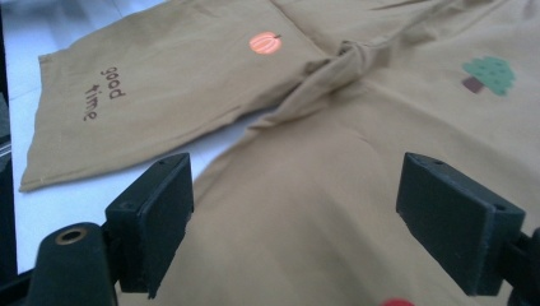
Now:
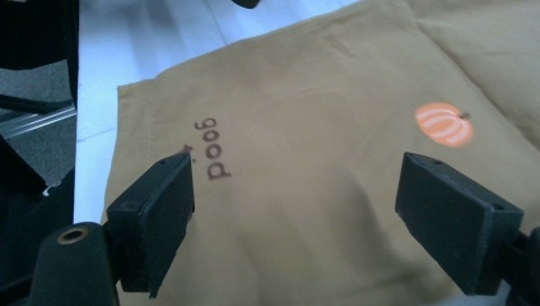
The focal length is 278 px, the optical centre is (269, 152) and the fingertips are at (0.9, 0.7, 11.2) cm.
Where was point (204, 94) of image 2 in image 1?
[107, 52]
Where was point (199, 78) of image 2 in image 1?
[102, 42]
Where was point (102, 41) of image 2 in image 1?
[24, 34]
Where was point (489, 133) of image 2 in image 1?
[293, 44]
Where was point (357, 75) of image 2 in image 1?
[215, 27]
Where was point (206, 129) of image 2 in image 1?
[109, 73]
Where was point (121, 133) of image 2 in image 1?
[45, 86]
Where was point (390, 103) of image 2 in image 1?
[234, 38]
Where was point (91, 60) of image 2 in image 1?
[15, 47]
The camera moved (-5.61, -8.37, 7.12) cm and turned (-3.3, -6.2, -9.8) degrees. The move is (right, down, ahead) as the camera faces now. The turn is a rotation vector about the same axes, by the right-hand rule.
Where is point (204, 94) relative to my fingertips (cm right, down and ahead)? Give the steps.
Match in image 1: (107, 52)
Lens distortion: small
With the camera's turn undone = (107, 52) rotated by (3.3, 6.2, 9.8) degrees = (161, 16)
Parallax in y = 16 − 94 = -78 px
Pixels from centre = 16 − 152 = -136 px
Depth = (focal length × move down − pixels from centre × move ahead) ÷ parallax = (278 × (-8.37) − (-136) × 7.12) ÷ (-78) = (-2326.86 − (-968.32)) ÷ (-78) = -1358.54 ÷ (-78) = 17.4 cm
Right of the camera = (x − centre x) × depth ÷ focal length = (204 − 269) × 17.4 ÷ 278 = -4.1 cm
Down from the camera = (y − centre y) × depth ÷ focal length = (94 − 152) × 17.4 ÷ 278 = -3.6 cm
Offset = (right, down, depth) − fingertips = (-4.1, -3.6, 17.4) − (0.9, 0.7, 11.2) = (-5.0, -4.3, 6.2) cm
Between the fingers? no
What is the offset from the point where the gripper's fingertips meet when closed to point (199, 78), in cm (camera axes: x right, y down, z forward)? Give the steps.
Match in image 1: (102, 42)
Lens distortion: small
With the camera's turn undone = (102, 42) rotated by (3.3, 6.2, 9.8) degrees = (158, 6)
Parallax in y = 6 − 78 = -72 px
Pixels from centre = 6 − 152 = -146 px
Depth = (focal length × move down − pixels from centre × move ahead) ÷ parallax = (278 × (-8.37) − (-146) × 7.12) ÷ (-72) = (-2326.86 − (-1039.52)) ÷ (-72) = -1287.34 ÷ (-72) = 17.9 cm
Right of the camera = (x − centre x) × depth ÷ focal length = (199 − 269) × 17.9 ÷ 278 = -4.5 cm
Down from the camera = (y − centre y) × depth ÷ focal length = (78 − 152) × 17.9 ÷ 278 = -4.8 cm
Offset = (right, down, depth) − fingertips = (-4.5, -4.8, 17.9) − (0.9, 0.7, 11.2) = (-5.4, -5.5, 6.7) cm
Between the fingers? no
